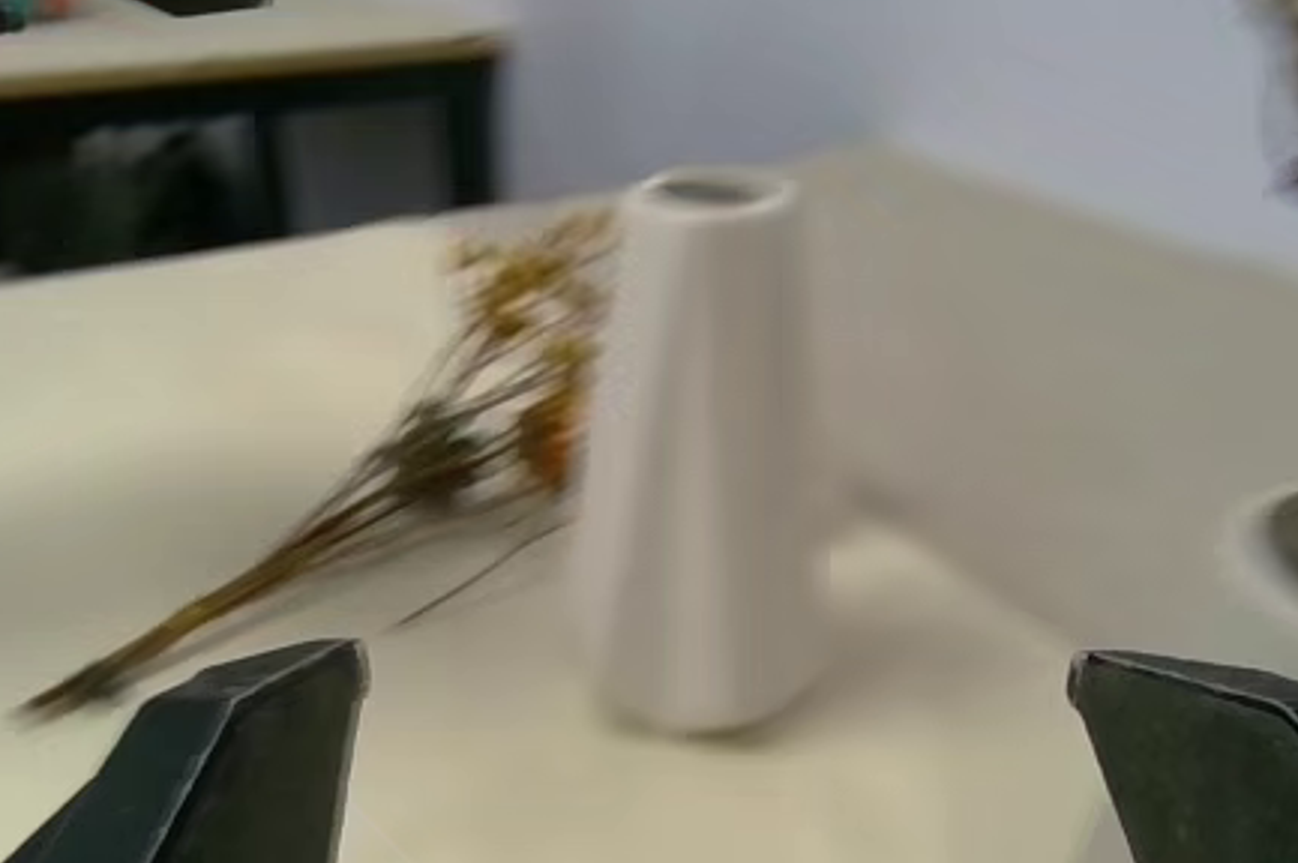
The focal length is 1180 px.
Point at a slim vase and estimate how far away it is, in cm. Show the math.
Pixel: (702, 519)
Endpoints: (698, 172), (698, 732)
Size in the image = 732 - 172 = 560 px
Real size ≈ 14.7 cm
Depth = focal length * real size / size in the image = 1180 * 14.7 / 560 = 31.0 cm
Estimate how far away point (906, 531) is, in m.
0.464
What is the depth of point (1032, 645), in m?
0.404
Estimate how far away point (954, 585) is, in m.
0.434
